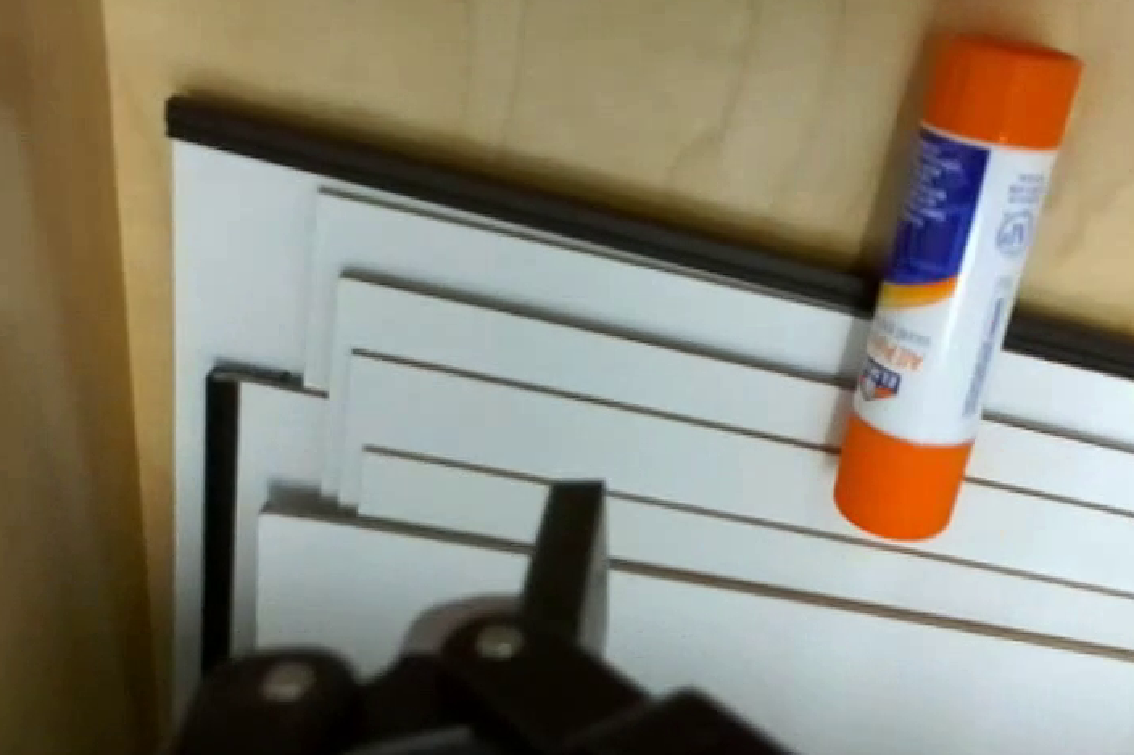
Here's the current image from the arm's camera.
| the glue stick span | 4.4 inches |
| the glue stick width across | 1.1 inches |
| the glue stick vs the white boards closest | The glue stick |
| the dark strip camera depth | 9.9 inches |
